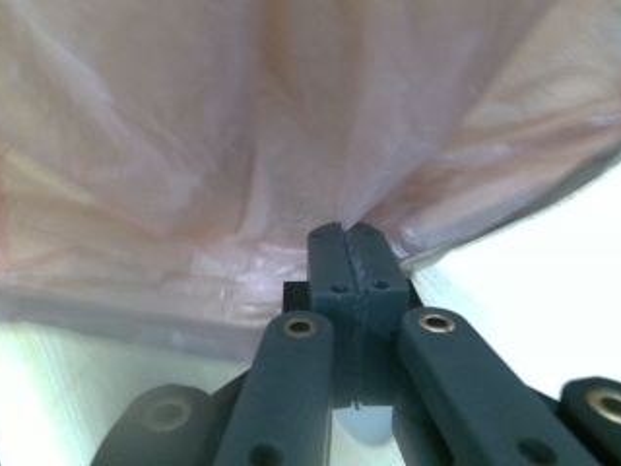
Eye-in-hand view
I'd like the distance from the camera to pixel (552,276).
0.309 metres
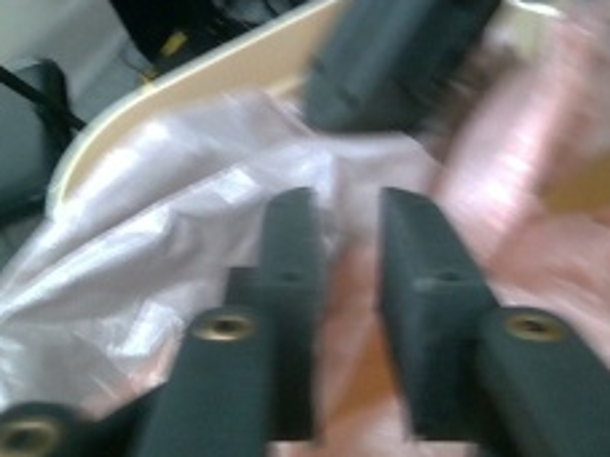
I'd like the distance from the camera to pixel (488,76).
0.129 metres
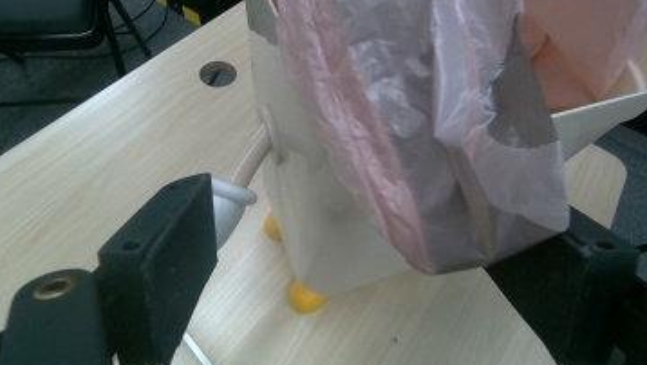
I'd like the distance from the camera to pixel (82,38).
0.880 metres
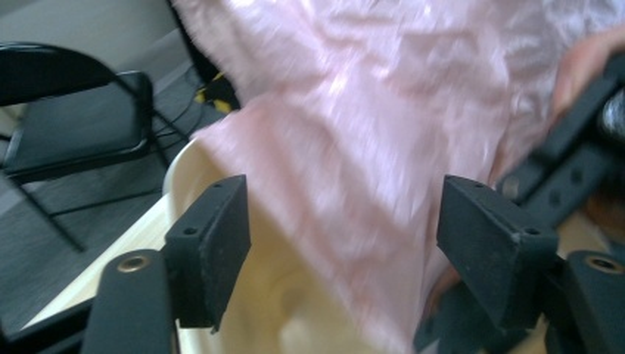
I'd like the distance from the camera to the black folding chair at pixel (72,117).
0.985 metres
